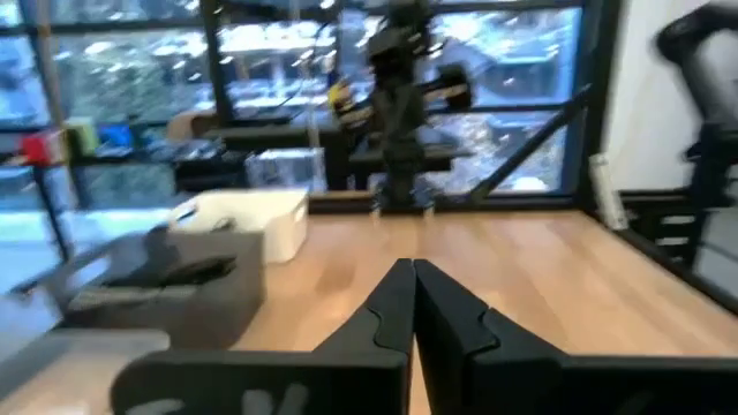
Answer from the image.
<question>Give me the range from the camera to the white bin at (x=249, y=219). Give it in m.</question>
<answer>About 0.669 m from the camera.</answer>
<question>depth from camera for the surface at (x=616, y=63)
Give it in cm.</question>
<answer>64.4 cm or so.</answer>
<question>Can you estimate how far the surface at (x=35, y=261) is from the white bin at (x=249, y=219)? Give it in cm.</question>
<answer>305.8 cm</answer>
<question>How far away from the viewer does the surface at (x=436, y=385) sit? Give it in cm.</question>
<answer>Depth: 8.6 cm.</answer>
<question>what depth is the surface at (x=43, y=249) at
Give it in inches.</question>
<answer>114.8 in.</answer>
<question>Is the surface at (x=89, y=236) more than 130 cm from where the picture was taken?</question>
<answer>yes</answer>
